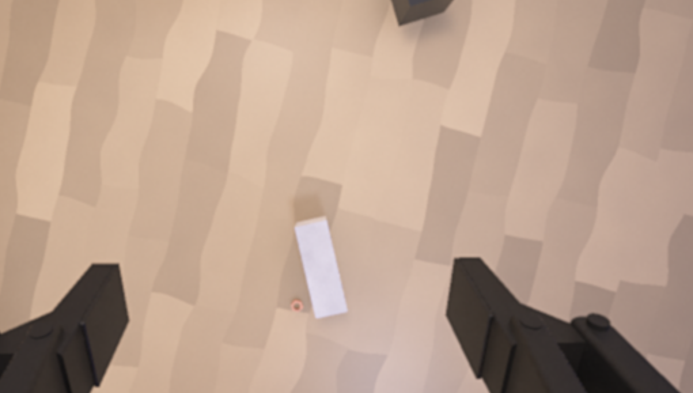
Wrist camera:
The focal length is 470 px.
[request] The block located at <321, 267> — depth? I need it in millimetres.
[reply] ~392 millimeters.
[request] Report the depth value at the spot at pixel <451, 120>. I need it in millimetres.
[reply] ~431 millimeters.
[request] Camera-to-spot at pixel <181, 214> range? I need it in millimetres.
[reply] ~419 millimeters.
